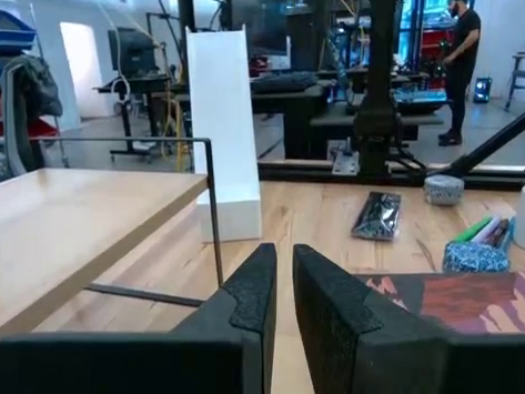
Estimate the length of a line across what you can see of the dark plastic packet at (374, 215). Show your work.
Real size ~ 5.8 cm
Opposite edges: (359, 214), (398, 218)
Size in the image = sqrt((398 - 359)**2 + (218 - 214)**2) = 39 px
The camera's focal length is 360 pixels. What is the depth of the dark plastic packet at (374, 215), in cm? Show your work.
Depth = focal length * real size / size in the image = 360 * 5.8 / 39 = 53.5 cm
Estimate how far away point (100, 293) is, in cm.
42.0
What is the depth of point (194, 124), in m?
0.55
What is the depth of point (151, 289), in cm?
42.5
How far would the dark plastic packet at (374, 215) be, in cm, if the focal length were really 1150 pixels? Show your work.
Depth = focal length * real size / size in the image = 1150 * 5.8 / 39 = 171.0 cm
